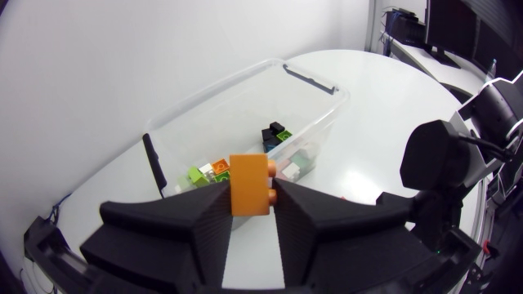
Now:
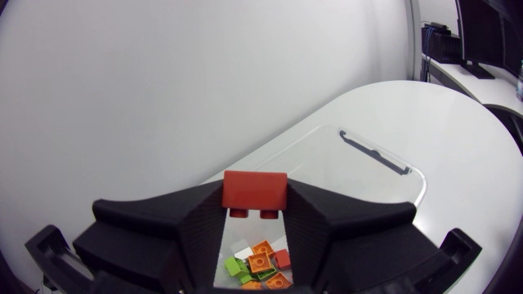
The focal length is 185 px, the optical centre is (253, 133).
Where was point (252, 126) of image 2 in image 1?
[214, 73]
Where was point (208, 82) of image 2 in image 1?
[181, 32]
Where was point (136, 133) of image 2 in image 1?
[115, 75]
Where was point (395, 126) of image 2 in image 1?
[343, 81]
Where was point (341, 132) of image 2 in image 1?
[284, 65]
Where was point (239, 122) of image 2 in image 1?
[203, 68]
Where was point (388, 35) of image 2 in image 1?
[352, 11]
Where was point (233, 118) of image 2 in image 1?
[198, 64]
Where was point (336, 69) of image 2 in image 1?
[294, 32]
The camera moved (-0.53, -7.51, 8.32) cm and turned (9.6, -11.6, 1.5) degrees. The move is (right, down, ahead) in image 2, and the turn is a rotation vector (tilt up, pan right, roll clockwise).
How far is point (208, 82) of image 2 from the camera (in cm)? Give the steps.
Same point in image 1: (181, 32)
Lens distortion: too large to triangulate
Estimated depth ~ 42.2 cm
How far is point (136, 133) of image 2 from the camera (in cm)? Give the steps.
Same point in image 1: (115, 75)
Lens distortion: too large to triangulate
Estimated depth ~ 37.3 cm
